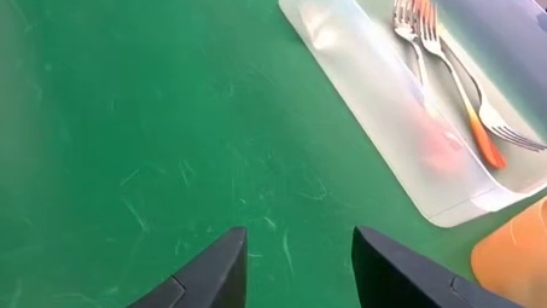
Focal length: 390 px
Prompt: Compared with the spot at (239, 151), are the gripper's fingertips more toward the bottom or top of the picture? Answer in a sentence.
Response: The gripper's fingertips are nearer the bottom of the picture than the spot at (239, 151).

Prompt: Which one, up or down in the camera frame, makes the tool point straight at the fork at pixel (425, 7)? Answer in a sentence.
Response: Going by the hand-eye camera, the hand must shift toward the fork at pixel (425, 7) up.

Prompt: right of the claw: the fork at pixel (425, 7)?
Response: Yes.

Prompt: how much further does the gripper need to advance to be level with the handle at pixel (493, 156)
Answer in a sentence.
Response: The approach depth from the fingertips to the handle at pixel (493, 156) is about 20.0 cm.

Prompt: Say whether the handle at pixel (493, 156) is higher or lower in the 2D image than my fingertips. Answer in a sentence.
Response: The handle at pixel (493, 156) is higher in the 2D image.

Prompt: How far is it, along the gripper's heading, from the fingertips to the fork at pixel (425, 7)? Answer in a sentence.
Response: The approach depth from the fingertips to the fork at pixel (425, 7) is about 32.7 cm.

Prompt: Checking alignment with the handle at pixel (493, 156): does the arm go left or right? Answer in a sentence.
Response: Relative to my fingers, the handle at pixel (493, 156) is on my right.

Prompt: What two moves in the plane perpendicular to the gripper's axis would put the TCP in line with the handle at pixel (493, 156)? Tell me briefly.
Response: You'd move 16.3 cm right and 3.4 cm down.

